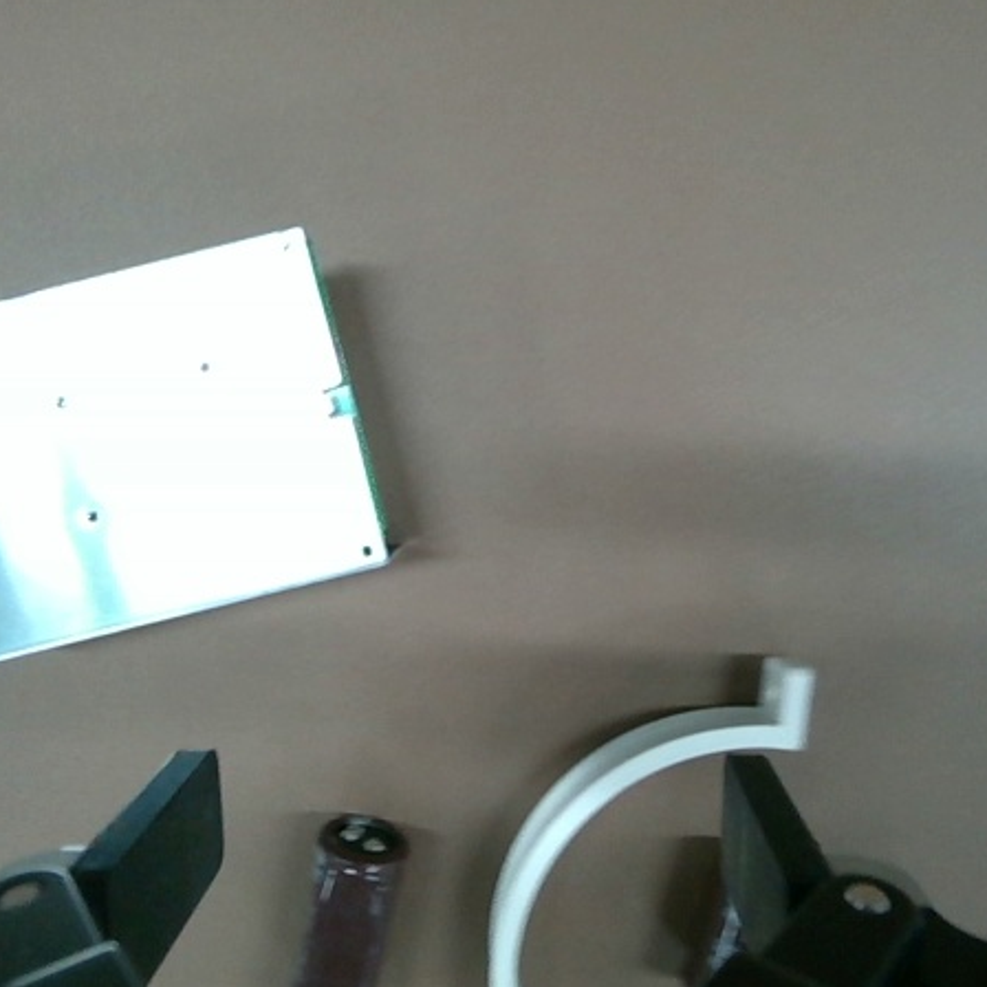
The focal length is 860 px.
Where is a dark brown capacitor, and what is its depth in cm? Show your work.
Location: (349, 913)
Edge pixels: (314, 903), (393, 914)
Span in the image = √((393 − 314)² + (914 − 903)²) = 80 px
Actual span ≈ 2.5 cm
Distance = focal length × actual span ÷ span in the image = 860 × 2.5 ÷ 80 = 26.9 cm
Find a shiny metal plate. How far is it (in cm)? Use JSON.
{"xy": [133, 441], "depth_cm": 24.0}
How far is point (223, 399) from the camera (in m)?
0.24
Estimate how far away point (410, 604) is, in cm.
28.5
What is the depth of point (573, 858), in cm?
29.1
